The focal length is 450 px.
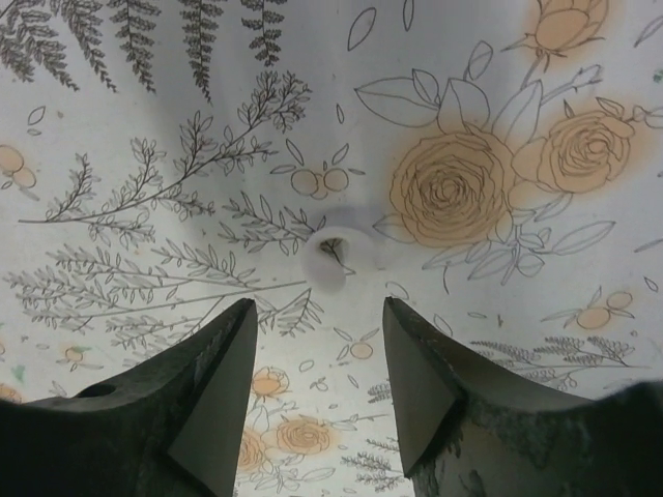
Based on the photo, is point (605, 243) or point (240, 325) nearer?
point (240, 325)

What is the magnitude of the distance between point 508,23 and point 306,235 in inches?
3.50

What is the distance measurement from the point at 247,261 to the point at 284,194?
32mm

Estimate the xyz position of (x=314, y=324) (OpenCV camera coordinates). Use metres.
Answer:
(-0.007, 0.031, 0.181)

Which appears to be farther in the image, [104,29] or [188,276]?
[188,276]

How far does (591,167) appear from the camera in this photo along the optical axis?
0.462 feet

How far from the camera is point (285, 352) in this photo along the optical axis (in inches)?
7.48

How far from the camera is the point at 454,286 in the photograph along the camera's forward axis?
0.548ft

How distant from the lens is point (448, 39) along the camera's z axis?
0.126 metres

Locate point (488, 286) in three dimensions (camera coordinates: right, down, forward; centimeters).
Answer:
(5.8, 1.4, 16.6)

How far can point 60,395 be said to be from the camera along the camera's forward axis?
0.217m

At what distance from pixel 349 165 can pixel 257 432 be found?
0.145m

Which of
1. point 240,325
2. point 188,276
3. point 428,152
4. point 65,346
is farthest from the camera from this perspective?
point 65,346

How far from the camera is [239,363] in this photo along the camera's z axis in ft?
0.404

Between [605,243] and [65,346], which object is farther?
[65,346]

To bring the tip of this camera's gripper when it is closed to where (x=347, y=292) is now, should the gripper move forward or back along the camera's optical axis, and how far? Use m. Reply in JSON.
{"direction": "forward", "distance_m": 0.023}

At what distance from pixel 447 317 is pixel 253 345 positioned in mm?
77

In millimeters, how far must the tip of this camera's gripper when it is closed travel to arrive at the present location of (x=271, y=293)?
32

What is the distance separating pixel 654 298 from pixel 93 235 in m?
0.208

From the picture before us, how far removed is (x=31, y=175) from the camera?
15.6cm

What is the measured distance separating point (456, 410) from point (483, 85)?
98 mm

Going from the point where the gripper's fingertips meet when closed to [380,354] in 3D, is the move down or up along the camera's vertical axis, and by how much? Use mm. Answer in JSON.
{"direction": "down", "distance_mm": 24}

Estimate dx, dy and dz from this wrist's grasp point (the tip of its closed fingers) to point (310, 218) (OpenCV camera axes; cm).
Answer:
(-0.3, -3.0, 0.8)

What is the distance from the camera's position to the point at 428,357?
93 mm

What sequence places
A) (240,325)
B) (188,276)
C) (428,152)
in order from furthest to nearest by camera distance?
(188,276), (428,152), (240,325)

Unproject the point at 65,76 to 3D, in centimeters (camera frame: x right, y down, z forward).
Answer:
(-8.3, -5.4, 13.8)

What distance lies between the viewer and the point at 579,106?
132mm
